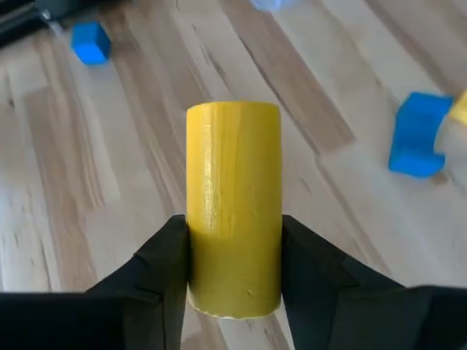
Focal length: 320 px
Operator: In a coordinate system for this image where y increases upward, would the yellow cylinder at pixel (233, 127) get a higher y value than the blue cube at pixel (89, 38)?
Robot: no
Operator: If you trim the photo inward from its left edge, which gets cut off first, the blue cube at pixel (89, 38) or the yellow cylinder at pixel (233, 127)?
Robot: the blue cube
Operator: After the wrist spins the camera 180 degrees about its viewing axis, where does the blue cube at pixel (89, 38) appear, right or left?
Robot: right
